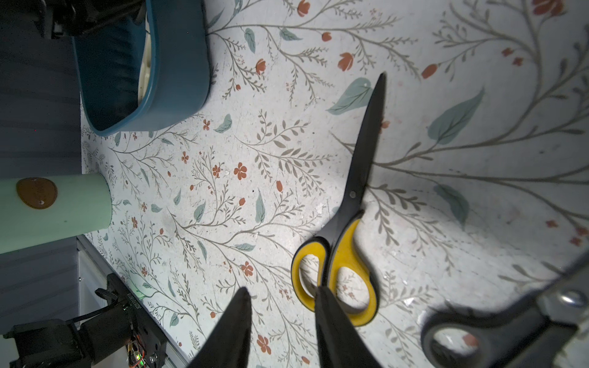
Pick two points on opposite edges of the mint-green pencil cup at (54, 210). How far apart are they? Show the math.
True size: about 9.7 cm
Edges: (52, 176), (56, 239)
Size in pixels = sqrt((56 - 52)^2 + (239 - 176)^2) = 63 px
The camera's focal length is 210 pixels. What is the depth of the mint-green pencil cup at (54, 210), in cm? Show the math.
Distance from the camera = focal length * true size / size in pixels = 210 * 9.7 / 63 = 32.3 cm
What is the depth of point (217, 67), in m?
0.215
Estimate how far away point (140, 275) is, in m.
0.348
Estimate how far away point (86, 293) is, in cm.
50.6
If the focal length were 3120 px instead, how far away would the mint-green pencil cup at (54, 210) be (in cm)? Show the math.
Distance from the camera = focal length * true size / size in pixels = 3120 * 9.7 / 63 = 480.4 cm
